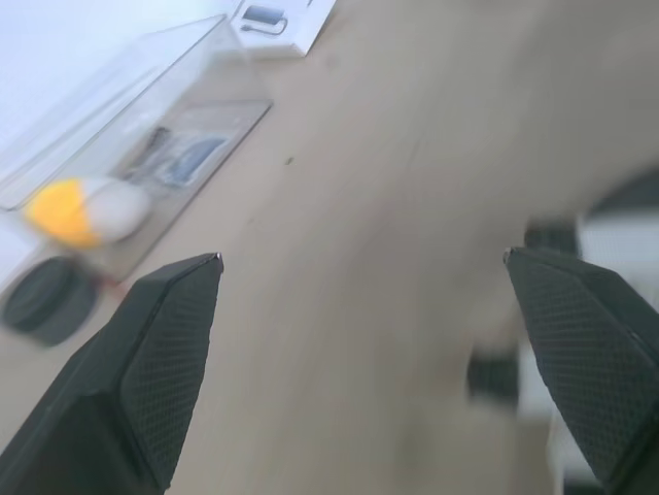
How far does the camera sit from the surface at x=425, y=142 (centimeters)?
30.2 cm

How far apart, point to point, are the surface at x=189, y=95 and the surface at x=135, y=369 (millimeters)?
490 mm

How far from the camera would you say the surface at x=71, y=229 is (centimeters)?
35.5 cm

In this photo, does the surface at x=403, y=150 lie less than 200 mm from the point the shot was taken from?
no

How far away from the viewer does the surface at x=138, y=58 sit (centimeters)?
47.0 cm

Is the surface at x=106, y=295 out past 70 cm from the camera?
no

